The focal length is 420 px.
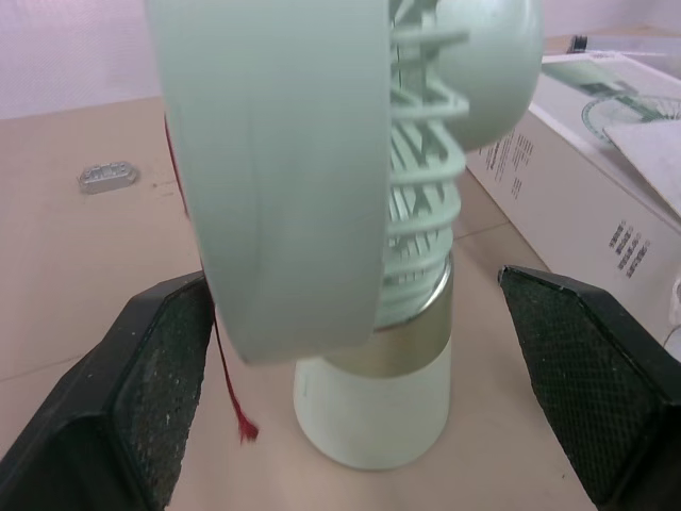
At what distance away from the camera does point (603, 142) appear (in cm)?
26.3

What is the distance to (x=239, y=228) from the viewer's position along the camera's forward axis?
0.198ft

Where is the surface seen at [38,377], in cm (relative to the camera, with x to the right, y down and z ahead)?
(-17.1, 7.1, 23.3)

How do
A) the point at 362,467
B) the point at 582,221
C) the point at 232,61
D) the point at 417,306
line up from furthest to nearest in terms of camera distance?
the point at 582,221
the point at 362,467
the point at 417,306
the point at 232,61

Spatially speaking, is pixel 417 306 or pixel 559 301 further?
pixel 417 306

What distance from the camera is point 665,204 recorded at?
21.4cm

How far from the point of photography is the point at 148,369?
0.209 ft

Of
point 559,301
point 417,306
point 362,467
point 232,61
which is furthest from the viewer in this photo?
point 362,467

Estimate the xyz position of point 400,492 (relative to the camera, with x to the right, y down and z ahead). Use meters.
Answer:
(0.027, 0.110, 0.188)

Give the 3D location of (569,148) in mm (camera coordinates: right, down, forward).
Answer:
(145, -65, 263)

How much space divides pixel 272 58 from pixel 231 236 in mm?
25

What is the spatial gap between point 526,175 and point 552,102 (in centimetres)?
5.7

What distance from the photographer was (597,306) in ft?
0.23

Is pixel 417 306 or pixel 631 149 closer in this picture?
pixel 417 306

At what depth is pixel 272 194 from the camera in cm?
5.9

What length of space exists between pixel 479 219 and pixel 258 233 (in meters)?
0.31

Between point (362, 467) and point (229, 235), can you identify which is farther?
point (362, 467)

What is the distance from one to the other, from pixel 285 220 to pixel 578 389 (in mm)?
58

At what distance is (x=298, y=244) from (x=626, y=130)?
26.3cm

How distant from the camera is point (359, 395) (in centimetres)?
17.4

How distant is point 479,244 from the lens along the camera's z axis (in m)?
0.32

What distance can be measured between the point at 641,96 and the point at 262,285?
1.206 ft

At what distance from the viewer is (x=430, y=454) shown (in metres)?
0.20
